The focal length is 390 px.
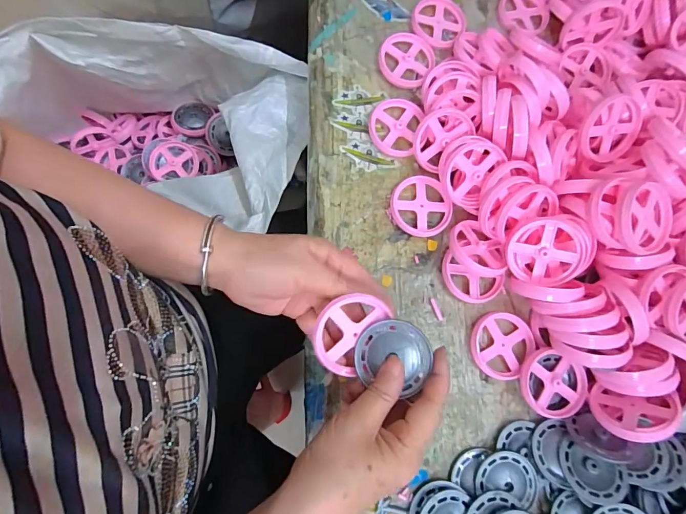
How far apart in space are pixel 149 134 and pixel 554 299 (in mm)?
641

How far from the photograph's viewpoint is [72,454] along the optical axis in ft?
0.61

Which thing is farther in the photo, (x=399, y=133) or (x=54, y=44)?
(x=54, y=44)

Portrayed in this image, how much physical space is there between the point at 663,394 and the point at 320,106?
0.42 metres

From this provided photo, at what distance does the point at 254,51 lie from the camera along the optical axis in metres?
0.46

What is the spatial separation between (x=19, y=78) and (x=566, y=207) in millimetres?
634

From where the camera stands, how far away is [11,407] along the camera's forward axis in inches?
6.83

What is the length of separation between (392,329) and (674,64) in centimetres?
48.3

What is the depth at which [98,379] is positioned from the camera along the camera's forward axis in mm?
209

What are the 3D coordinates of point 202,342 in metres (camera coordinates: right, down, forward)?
(-0.126, 0.076, 0.346)

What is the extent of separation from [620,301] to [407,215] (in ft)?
0.70

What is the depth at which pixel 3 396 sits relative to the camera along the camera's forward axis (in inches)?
6.78

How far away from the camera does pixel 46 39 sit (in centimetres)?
46.4

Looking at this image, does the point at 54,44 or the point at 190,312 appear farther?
the point at 54,44

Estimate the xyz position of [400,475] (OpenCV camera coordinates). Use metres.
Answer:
(0.036, 0.137, 0.242)

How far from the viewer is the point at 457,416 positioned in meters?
0.37

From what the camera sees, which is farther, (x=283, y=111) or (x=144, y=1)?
(x=144, y=1)

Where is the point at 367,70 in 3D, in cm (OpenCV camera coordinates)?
(2.8, -21.2, 44.0)

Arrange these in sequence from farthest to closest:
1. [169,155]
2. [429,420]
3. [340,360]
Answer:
[169,155]
[340,360]
[429,420]

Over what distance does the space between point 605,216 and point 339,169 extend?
25.6 cm

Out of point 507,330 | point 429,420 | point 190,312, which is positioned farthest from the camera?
point 507,330

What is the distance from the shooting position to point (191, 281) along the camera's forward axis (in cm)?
31.4

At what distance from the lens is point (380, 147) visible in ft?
1.36
